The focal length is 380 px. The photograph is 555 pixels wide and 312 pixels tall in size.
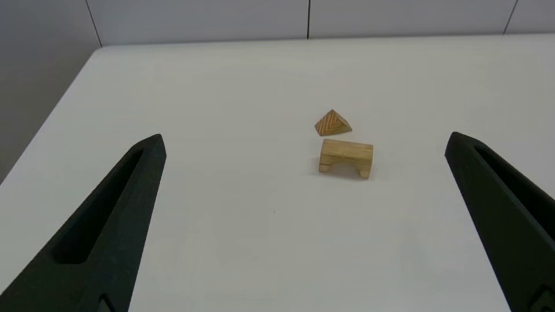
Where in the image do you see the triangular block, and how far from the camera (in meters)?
(333, 122), 0.500 meters

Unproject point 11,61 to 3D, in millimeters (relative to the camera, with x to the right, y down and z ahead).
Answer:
(-517, -184, 735)

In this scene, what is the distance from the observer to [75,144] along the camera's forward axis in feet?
1.612

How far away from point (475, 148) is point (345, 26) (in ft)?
2.164

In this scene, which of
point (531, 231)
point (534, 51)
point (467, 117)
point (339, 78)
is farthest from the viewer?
point (534, 51)

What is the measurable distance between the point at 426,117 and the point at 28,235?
1.673ft

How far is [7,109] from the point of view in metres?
0.809

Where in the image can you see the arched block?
[345, 157]

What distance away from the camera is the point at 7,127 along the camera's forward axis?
2.765ft

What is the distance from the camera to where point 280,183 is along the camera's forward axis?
0.437 m

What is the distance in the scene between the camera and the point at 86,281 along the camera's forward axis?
0.228 ft

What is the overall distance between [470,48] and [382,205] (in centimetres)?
44.5

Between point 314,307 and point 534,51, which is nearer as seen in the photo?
point 314,307

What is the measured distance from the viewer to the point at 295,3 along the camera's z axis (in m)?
0.683

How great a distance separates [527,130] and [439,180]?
18.0 cm

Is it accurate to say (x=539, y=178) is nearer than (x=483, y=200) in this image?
No

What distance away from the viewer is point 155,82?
60.6cm

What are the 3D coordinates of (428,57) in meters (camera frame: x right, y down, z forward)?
(0.270, -0.177, 0.665)

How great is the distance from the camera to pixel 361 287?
0.339 meters
